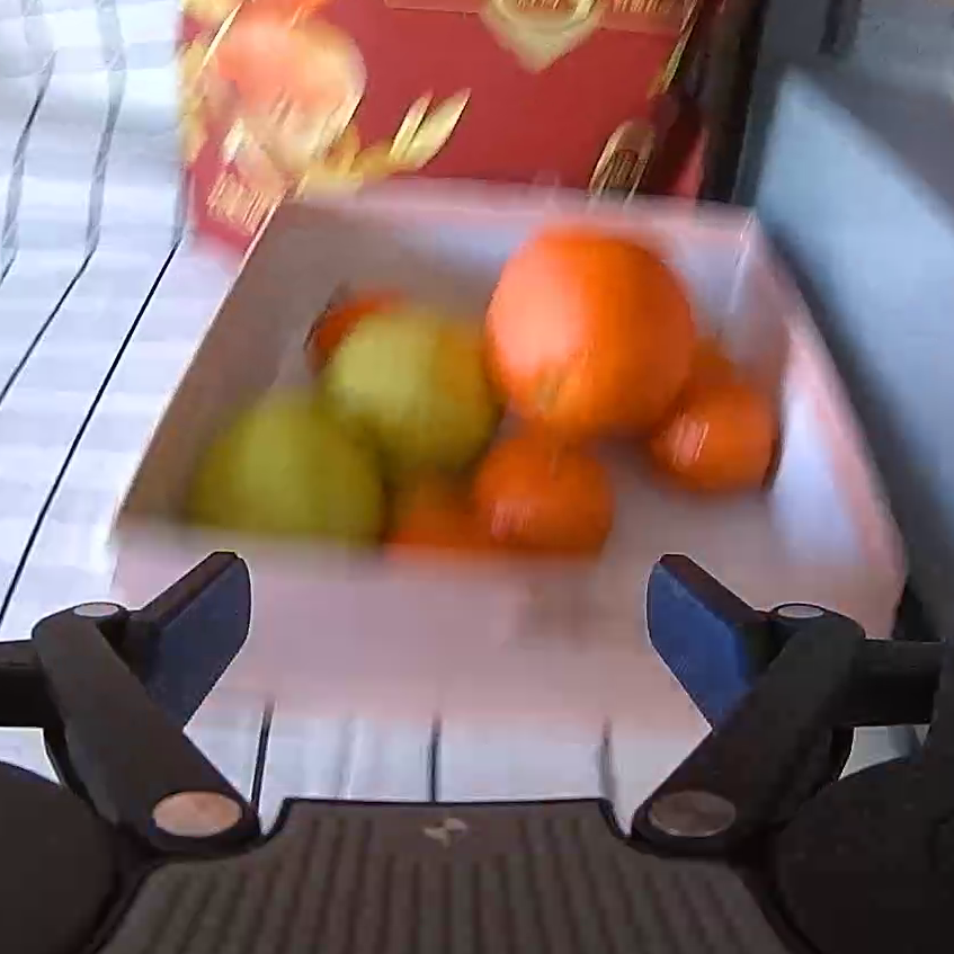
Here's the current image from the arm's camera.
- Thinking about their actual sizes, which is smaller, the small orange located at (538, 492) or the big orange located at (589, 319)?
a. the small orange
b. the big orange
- a.
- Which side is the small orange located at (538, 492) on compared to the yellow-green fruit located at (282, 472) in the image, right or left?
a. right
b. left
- a.
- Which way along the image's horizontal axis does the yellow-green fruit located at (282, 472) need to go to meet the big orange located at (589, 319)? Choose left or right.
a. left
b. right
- b.
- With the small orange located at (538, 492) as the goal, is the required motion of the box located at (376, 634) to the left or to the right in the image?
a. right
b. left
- a.
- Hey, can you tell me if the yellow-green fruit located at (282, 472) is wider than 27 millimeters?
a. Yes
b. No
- a.
